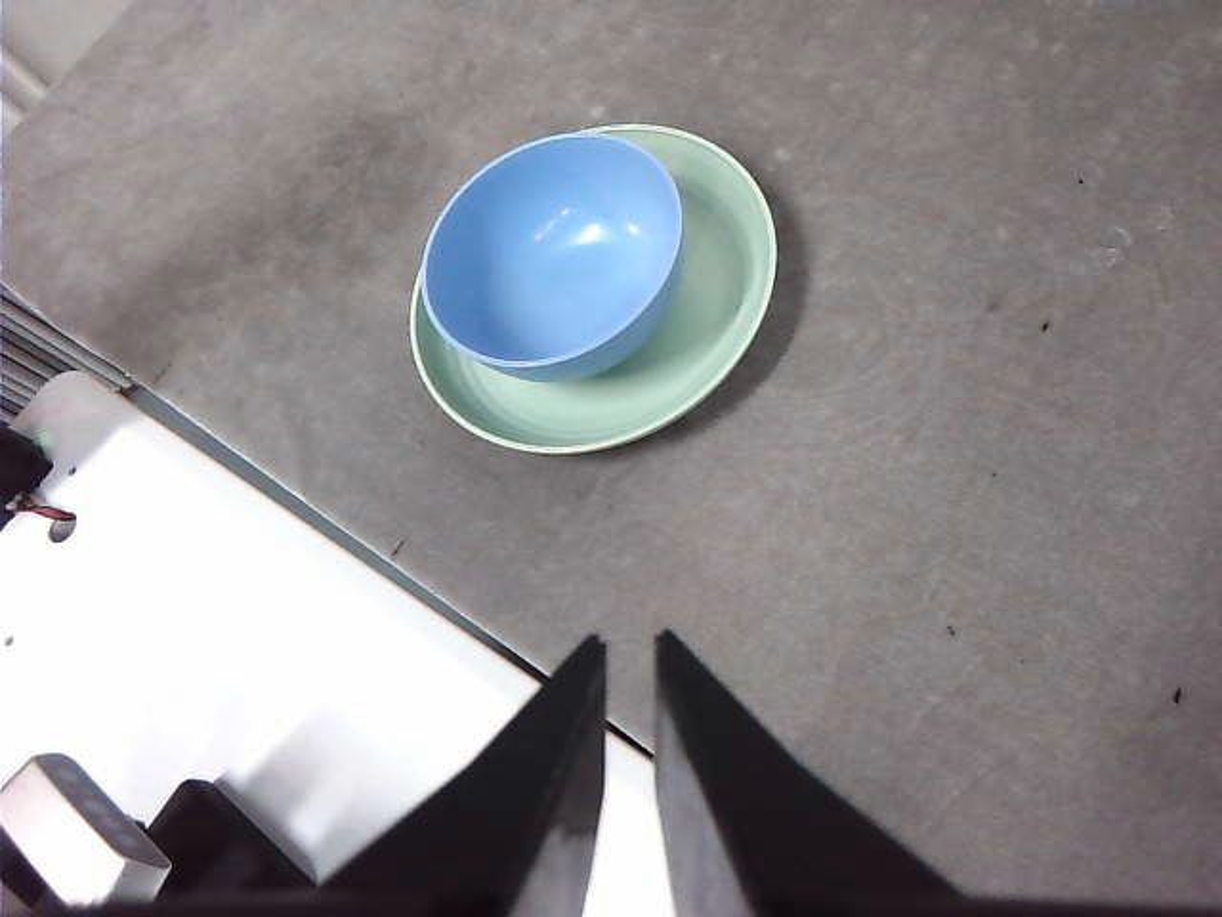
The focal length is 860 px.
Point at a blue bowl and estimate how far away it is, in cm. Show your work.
Position in the image: (554, 249)
Edges: (434, 227), (669, 279)
Apparent span = √((669 - 434)² + (279 - 227)²) = 241 px
True span ≈ 12.1 cm
Depth = focal length × true span / apparent span = 860 × 12.1 / 241 = 43.2 cm
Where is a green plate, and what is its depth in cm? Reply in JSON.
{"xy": [728, 258], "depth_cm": 44.3}
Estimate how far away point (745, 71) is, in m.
0.503
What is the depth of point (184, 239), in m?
0.582
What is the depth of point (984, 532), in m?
0.364
